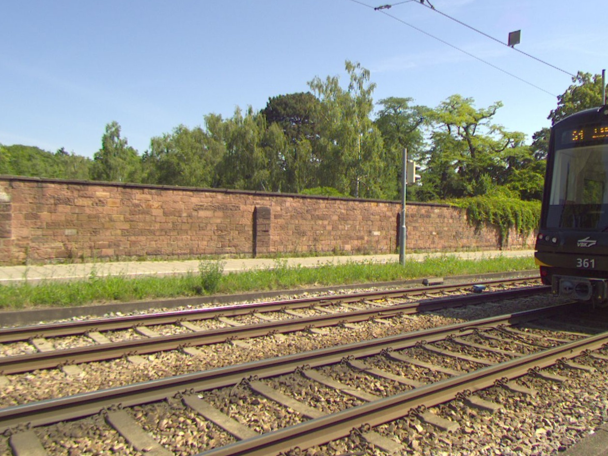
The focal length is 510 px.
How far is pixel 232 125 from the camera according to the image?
49.7 meters

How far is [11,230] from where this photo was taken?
12.3 m

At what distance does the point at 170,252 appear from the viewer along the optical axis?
14.8 meters

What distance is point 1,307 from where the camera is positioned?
23.7ft

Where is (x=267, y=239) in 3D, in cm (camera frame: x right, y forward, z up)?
(-117, 1670, -36)

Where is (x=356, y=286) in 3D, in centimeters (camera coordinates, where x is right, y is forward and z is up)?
(114, 1111, -122)

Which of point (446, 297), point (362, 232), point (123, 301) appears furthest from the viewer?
point (362, 232)

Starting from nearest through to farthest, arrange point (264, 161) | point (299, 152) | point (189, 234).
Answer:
point (189, 234)
point (299, 152)
point (264, 161)

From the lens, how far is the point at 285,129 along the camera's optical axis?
5923 cm

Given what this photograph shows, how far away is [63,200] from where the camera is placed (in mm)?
13041

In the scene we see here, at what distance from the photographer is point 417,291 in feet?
36.7

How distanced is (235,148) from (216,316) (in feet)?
147

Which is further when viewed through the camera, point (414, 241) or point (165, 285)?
point (414, 241)

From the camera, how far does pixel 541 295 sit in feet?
23.4

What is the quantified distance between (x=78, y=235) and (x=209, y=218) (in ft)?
12.2

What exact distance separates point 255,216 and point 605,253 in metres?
11.1

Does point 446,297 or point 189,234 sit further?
point 189,234

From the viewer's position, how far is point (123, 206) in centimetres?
1397

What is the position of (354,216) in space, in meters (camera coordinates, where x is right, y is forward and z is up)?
(1.90, 19.30, 0.41)

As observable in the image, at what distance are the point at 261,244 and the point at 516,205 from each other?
965 cm

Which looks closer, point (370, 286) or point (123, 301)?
point (123, 301)

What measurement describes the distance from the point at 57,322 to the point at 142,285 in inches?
67.5

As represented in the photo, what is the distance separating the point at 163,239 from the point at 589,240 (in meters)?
11.0
